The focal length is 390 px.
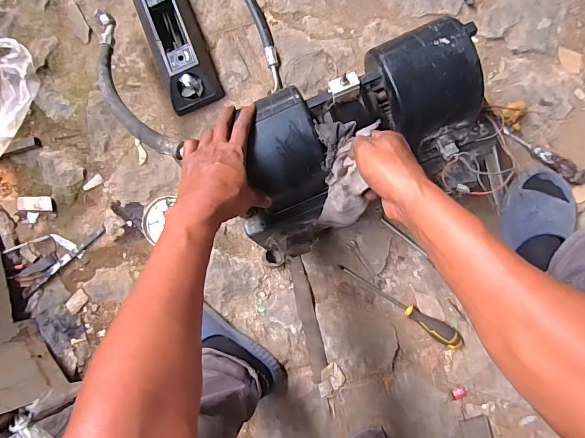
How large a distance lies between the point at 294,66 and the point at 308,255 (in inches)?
14.34

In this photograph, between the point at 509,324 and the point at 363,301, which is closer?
the point at 509,324

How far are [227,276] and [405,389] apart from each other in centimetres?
38.7

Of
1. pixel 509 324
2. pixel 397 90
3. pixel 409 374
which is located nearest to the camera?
pixel 509 324

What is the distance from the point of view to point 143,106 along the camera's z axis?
0.782m

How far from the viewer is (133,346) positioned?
0.921 feet

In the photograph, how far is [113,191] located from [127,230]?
0.086 m

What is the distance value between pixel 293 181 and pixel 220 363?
0.310m

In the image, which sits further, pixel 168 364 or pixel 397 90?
pixel 397 90

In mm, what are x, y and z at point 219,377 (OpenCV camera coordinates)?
(-108, 234, 566)

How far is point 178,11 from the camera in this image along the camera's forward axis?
2.367 feet

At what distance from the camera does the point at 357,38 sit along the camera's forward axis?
0.764 metres

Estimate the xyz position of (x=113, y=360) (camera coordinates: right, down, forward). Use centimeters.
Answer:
(-12.9, 10.2, 27.2)

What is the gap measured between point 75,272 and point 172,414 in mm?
624

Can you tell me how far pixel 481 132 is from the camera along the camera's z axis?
0.566m

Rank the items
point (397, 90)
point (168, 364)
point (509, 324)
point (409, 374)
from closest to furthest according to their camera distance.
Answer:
point (168, 364), point (509, 324), point (397, 90), point (409, 374)

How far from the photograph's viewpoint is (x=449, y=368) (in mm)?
731

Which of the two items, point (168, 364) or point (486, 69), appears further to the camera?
point (486, 69)

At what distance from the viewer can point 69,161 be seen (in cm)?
78.1

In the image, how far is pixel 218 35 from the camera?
0.783m

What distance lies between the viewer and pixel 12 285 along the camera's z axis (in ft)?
2.479

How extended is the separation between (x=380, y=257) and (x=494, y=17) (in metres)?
0.485

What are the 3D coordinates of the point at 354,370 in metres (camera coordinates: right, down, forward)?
(0.112, 0.281, 0.728)
